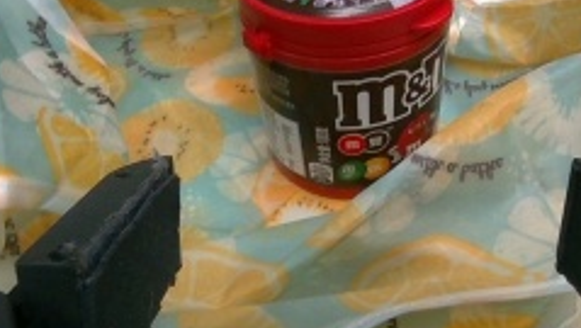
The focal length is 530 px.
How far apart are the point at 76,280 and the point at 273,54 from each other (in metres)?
0.10

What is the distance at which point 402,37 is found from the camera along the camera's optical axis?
13.9cm

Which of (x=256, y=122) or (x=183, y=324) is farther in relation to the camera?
(x=256, y=122)

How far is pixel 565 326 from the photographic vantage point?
0.415 feet

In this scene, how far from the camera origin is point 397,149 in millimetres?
170

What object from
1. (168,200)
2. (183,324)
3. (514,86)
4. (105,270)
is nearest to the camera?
(105,270)

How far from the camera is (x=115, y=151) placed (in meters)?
0.15

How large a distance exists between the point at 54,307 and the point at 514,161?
4.78 inches

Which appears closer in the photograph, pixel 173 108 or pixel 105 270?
pixel 105 270

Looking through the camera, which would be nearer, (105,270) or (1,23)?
(105,270)

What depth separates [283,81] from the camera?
0.15m

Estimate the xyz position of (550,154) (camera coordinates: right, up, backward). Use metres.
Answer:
(0.075, 0.003, -0.146)

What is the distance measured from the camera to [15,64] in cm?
15.3

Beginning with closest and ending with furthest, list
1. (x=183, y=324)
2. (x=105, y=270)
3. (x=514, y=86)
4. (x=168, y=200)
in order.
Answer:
(x=105, y=270), (x=168, y=200), (x=183, y=324), (x=514, y=86)

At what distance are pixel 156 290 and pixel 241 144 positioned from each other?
0.403 feet

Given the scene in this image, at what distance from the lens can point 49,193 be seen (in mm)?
132

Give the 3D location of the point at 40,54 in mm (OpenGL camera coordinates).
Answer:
(-75, 33, -162)

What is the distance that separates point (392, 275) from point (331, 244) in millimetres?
18

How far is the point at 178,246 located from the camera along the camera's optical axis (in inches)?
3.83

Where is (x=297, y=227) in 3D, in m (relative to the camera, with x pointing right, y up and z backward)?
(0.002, -0.019, -0.158)

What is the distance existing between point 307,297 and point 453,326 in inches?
1.53

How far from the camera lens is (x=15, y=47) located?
15.9 centimetres

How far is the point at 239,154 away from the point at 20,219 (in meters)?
0.09
